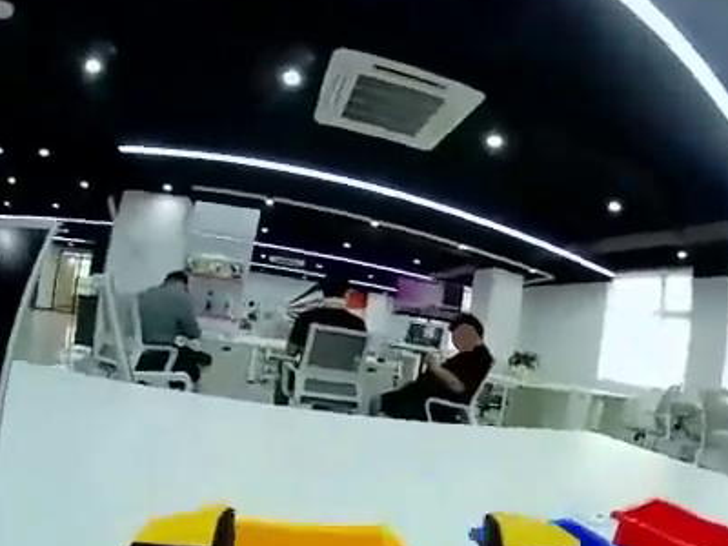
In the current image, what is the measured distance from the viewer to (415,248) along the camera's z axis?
5672 millimetres

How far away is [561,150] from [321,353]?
8.413 ft

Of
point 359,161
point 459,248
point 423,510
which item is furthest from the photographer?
point 459,248

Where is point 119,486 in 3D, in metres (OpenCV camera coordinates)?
(-0.267, 0.219, 0.305)

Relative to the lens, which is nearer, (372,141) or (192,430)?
(192,430)

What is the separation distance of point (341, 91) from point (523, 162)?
180.4 cm

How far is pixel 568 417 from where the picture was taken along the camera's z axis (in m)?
3.52

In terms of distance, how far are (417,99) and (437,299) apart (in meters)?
1.72

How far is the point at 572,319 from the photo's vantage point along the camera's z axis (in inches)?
213.80

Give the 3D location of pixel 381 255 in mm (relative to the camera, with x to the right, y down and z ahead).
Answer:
(257, -257, 5702)

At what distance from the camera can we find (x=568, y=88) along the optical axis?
6.931 ft

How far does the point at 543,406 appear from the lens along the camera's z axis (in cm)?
376.2

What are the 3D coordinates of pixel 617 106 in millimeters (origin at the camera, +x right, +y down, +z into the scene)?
(1757, -1260, 2087)

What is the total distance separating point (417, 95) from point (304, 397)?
212.5 cm

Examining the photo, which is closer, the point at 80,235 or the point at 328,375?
the point at 328,375

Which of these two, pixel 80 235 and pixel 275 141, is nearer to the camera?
pixel 275 141

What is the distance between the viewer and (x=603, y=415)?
3763 mm

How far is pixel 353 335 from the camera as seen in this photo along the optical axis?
260.6 cm

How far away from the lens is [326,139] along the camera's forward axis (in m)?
3.40

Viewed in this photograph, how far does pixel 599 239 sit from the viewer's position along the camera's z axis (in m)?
4.30

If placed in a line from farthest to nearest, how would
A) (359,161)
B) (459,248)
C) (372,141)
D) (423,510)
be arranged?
1. (459,248)
2. (359,161)
3. (372,141)
4. (423,510)

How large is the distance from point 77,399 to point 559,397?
4.26 meters

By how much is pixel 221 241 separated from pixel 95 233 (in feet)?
6.83
